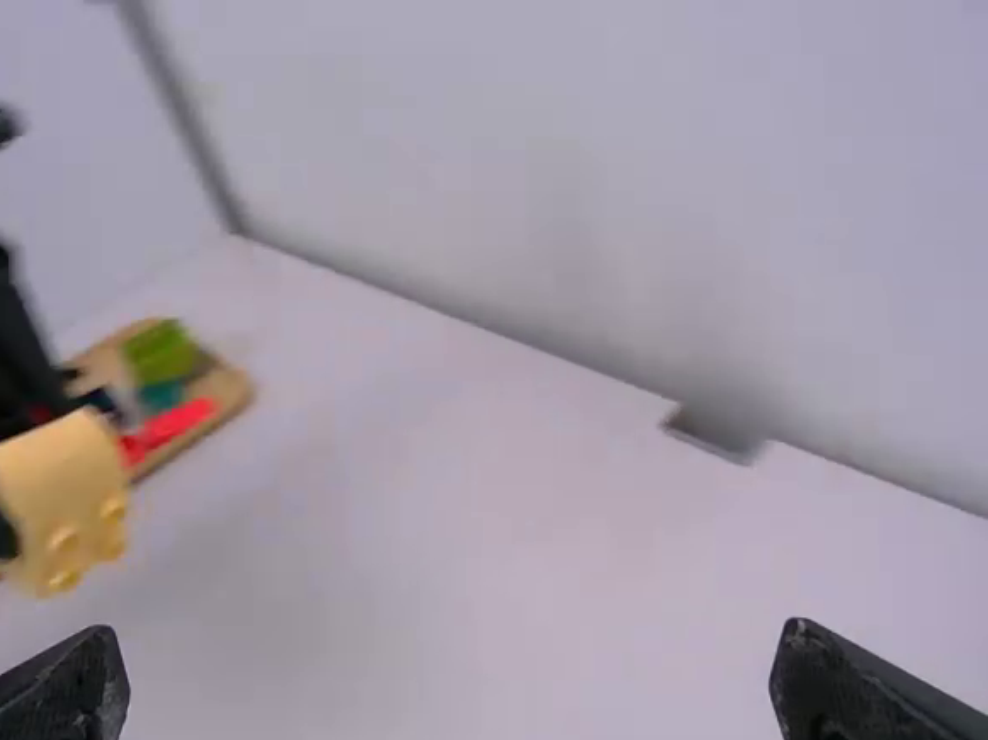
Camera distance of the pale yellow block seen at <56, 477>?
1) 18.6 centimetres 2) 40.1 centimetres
1)
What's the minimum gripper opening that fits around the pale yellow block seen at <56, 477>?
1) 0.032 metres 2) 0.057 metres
1)
